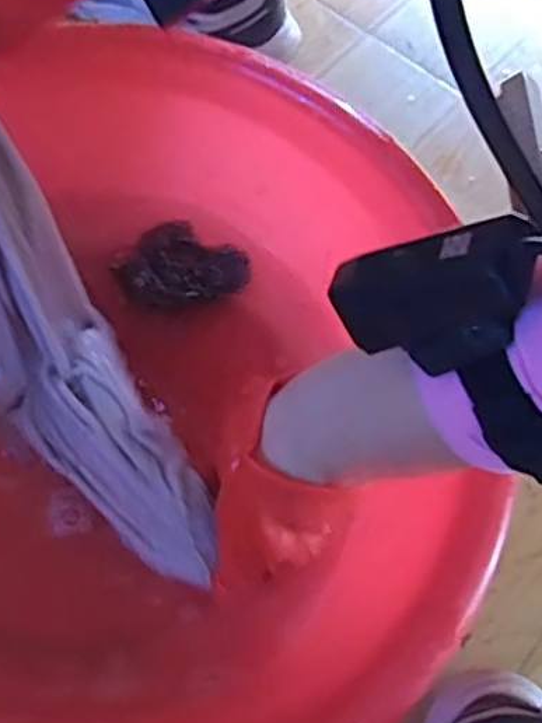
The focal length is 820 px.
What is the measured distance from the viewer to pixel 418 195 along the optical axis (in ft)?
1.634

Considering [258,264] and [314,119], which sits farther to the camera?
[258,264]

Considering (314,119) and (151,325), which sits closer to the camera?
(314,119)

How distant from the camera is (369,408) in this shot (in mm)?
343

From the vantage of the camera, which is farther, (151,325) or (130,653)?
(151,325)

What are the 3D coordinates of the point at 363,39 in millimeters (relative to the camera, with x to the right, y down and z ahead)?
(79, -284, 739)

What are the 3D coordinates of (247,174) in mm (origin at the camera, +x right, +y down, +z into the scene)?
(-18, -127, 558)

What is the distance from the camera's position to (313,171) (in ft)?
1.748

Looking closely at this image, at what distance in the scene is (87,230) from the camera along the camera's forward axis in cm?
62.3

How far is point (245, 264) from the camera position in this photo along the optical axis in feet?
1.924

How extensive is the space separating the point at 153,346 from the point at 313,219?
14.2cm

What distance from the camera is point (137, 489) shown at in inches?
17.74

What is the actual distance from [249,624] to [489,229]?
0.281 metres

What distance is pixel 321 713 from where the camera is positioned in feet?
1.217

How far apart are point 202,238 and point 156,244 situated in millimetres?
35

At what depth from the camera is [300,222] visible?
555mm

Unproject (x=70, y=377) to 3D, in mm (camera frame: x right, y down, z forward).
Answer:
(-125, 10, 498)

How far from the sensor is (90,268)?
2.068ft

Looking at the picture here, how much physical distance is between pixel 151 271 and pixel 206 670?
0.870ft

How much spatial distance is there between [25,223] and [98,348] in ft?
0.300
